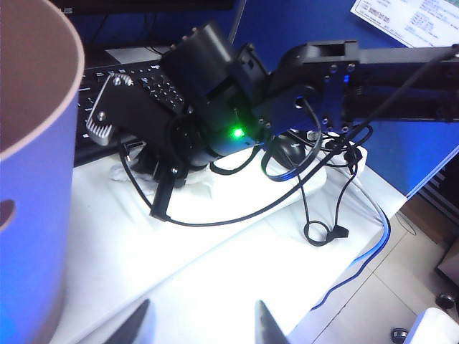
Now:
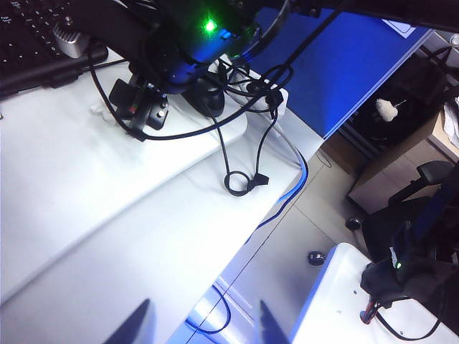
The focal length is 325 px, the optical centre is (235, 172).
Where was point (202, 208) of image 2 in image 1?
[282, 254]
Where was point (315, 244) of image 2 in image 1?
[399, 319]
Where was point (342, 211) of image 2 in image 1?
[431, 285]
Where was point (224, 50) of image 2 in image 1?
moved
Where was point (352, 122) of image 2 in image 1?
[438, 187]
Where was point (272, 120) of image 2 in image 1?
[351, 175]
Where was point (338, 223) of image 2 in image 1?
[427, 298]
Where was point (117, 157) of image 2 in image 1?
[211, 199]
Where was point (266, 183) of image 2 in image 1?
[346, 235]
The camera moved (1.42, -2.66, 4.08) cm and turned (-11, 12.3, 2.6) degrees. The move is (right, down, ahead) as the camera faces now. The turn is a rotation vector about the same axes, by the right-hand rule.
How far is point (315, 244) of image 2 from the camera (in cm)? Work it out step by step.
In image 1: (399, 319)
Lens distortion: small
With the camera's turn undone = (399, 319) rotated by (11, -12.3, -2.6) degrees = (316, 236)
Parallax in y = 236 - 244 = -8 px, too small to triangulate
Estimated depth ≈ 154.3 cm
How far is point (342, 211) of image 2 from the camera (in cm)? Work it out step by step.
In image 1: (431, 285)
Lens distortion: small
With the camera's turn undone = (431, 285) rotated by (11, -12.3, -2.6) degrees = (343, 205)
Parallax in y = 205 - 211 = -6 px, too small to triangulate
Estimated depth ≈ 175.0 cm
